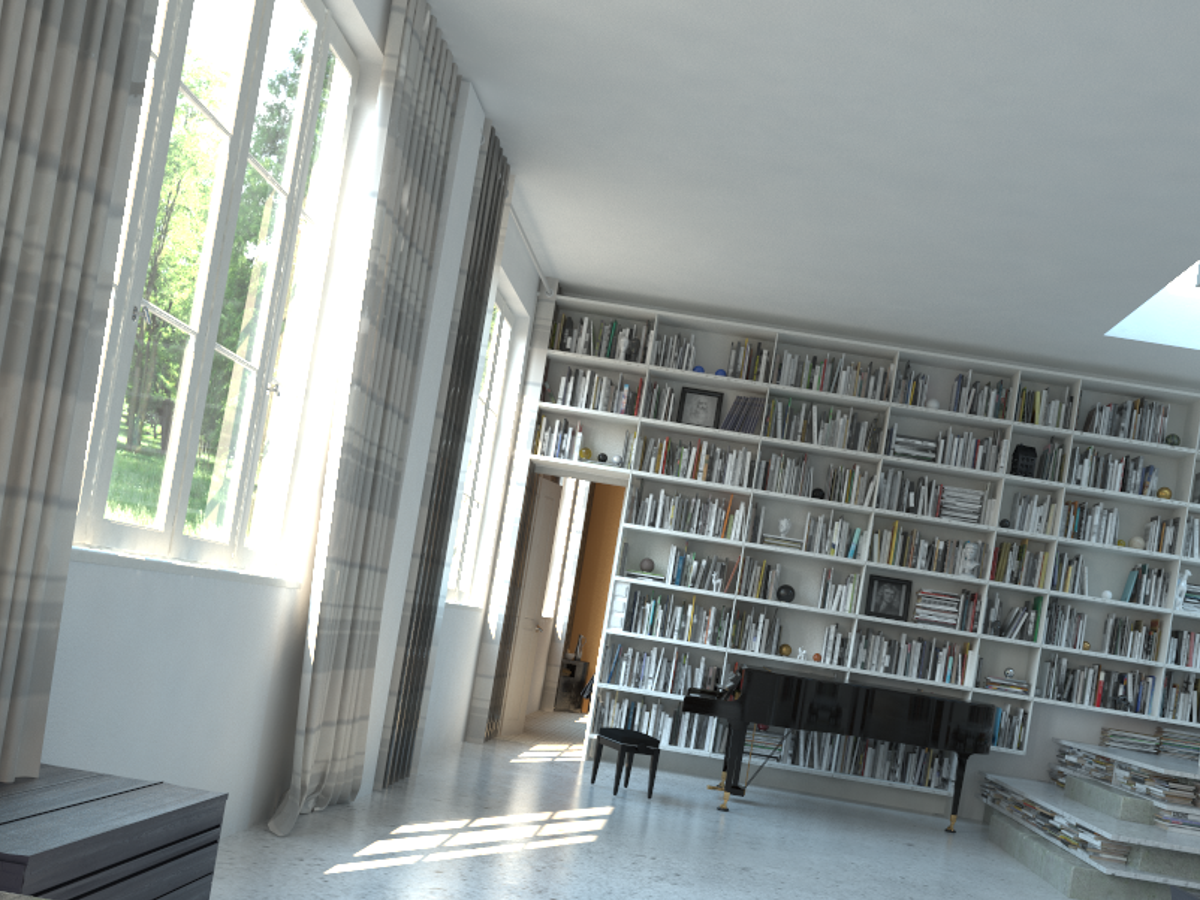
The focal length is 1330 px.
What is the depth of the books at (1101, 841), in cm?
660.3
